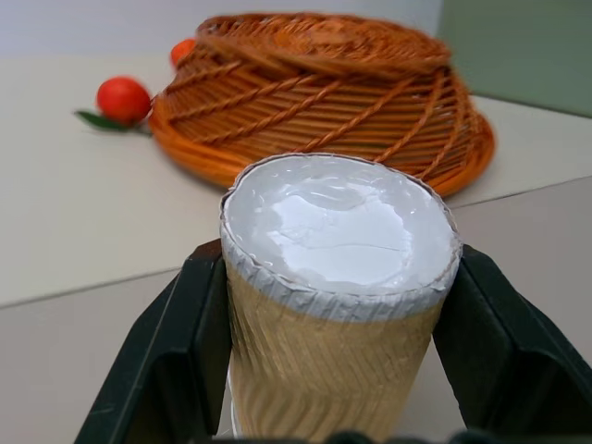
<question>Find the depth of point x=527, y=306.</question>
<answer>~6.6 cm</answer>
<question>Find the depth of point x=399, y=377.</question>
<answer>~7.6 cm</answer>
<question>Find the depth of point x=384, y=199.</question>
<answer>~8.8 cm</answer>
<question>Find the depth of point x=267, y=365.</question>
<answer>~7.3 cm</answer>
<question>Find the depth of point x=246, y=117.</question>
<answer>~22.1 cm</answer>
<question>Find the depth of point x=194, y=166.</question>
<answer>~22.6 cm</answer>
